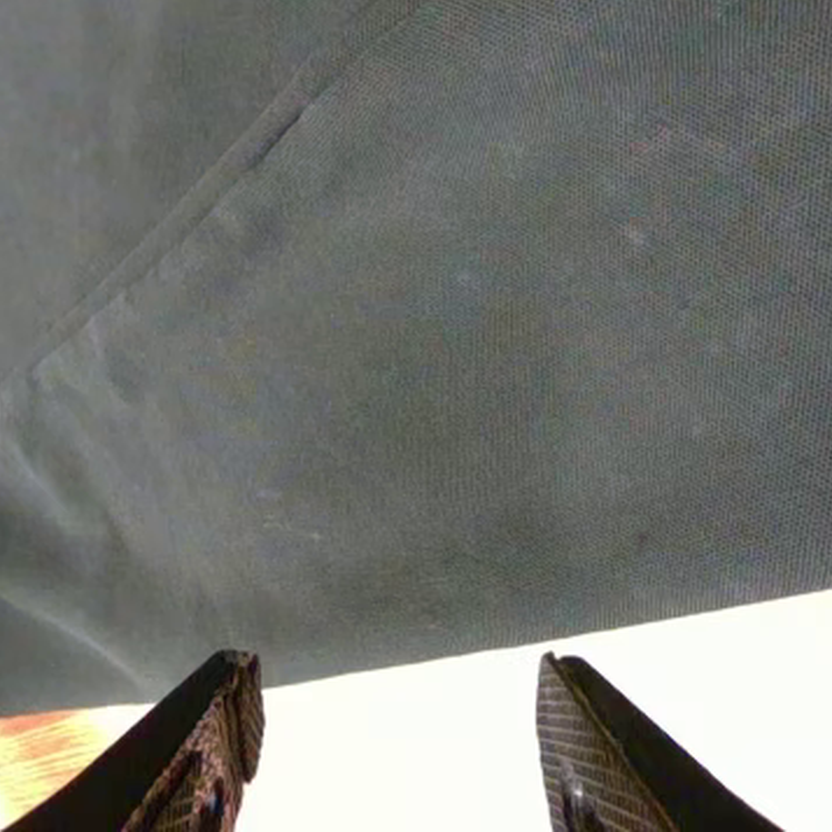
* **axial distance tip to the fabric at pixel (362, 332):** 0.11 meters
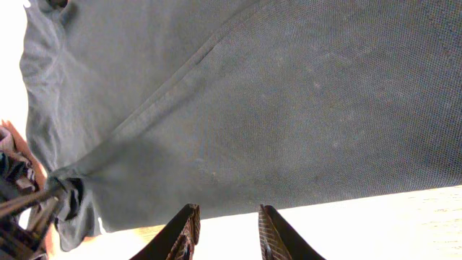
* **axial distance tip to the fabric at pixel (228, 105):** 0.12 meters
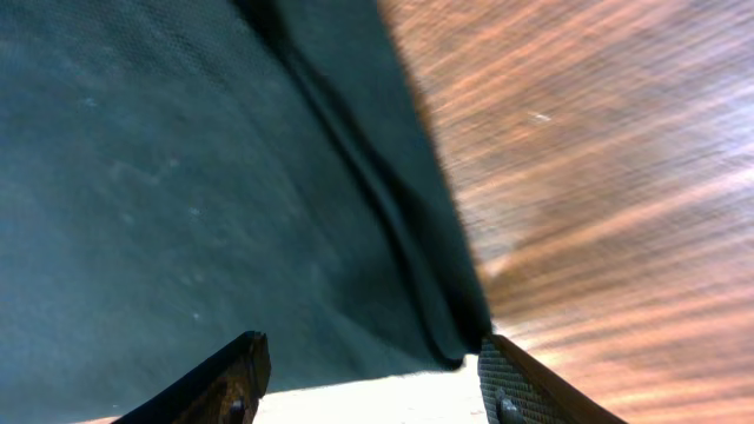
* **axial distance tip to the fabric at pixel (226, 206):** 0.03 meters
